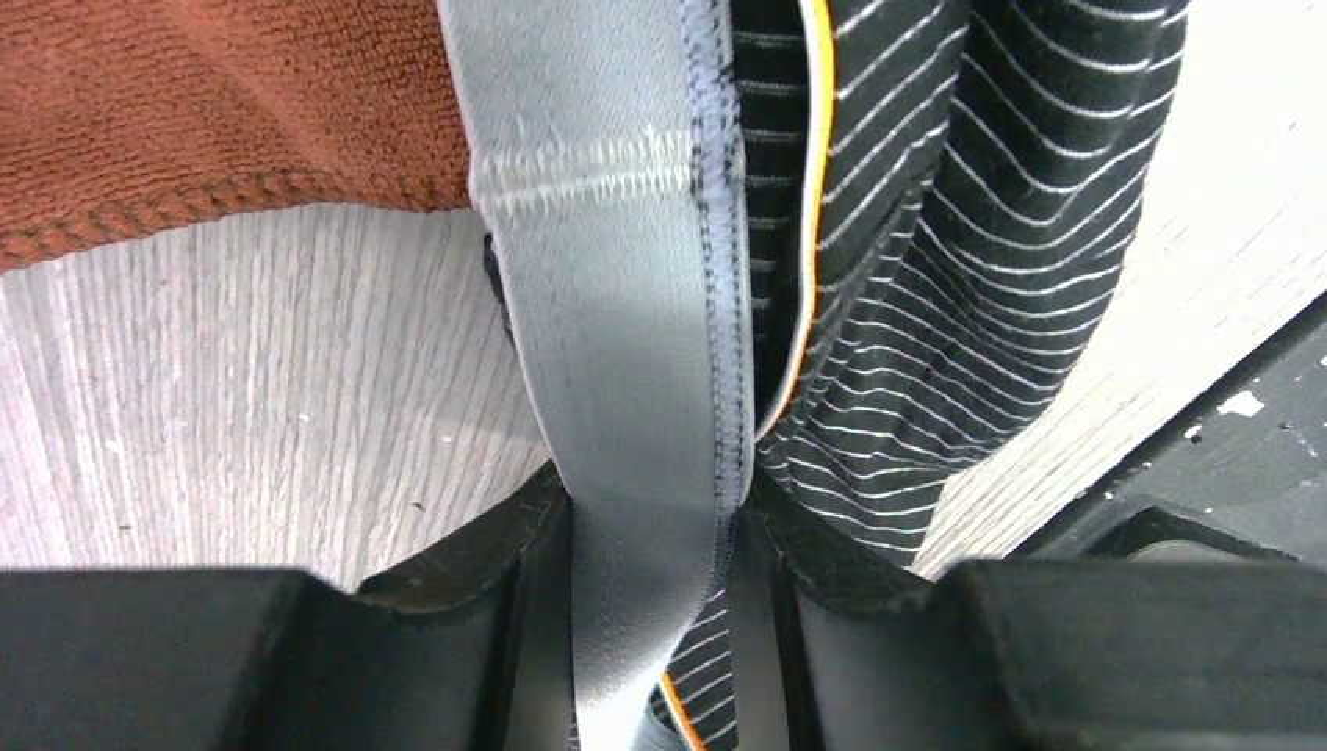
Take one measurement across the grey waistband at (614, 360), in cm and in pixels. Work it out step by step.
Actual span ≈ 3.2 cm
Edges: (527, 376), (749, 338)
Span in pixels = √((749 - 527)² + (376 - 338)²) = 225 px
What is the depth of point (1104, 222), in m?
0.102
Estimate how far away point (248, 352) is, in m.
0.134
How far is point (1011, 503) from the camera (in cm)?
16.8
